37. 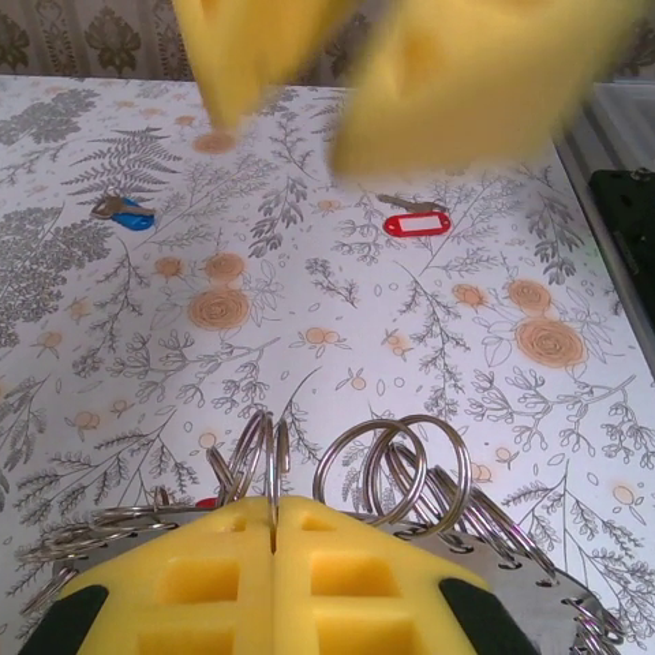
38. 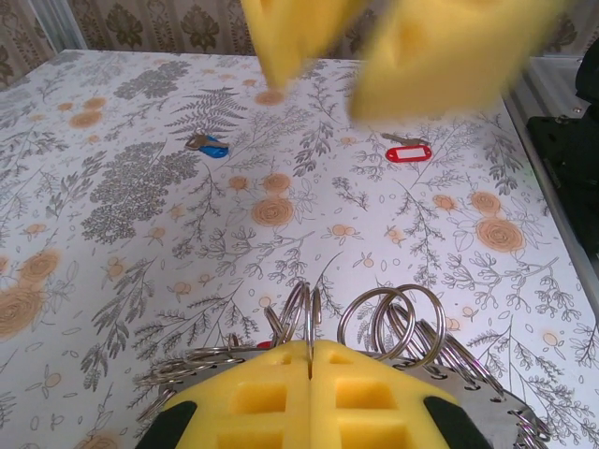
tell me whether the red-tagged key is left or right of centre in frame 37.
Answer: Right
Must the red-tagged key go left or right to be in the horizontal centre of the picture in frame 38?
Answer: Left
